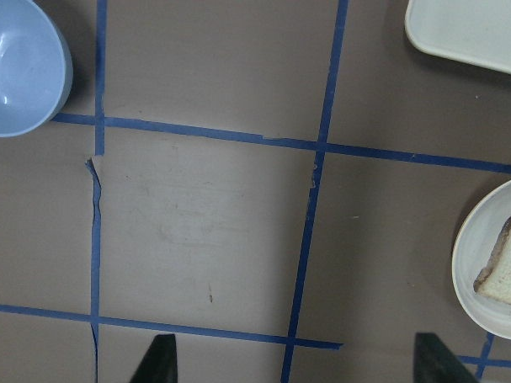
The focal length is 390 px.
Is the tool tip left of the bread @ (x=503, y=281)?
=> Yep
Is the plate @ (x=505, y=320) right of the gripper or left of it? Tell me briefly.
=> I'm going with right.
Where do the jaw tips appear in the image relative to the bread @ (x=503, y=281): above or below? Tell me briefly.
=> The jaw tips appear below the bread @ (x=503, y=281) in the image.
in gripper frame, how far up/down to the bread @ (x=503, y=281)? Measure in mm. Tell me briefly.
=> Go 61 mm down.
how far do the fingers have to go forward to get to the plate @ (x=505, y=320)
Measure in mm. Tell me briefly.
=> 288 mm or so.
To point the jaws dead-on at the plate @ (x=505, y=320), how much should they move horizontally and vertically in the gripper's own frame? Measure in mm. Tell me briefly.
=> Go 272 mm to the right and 113 mm down.
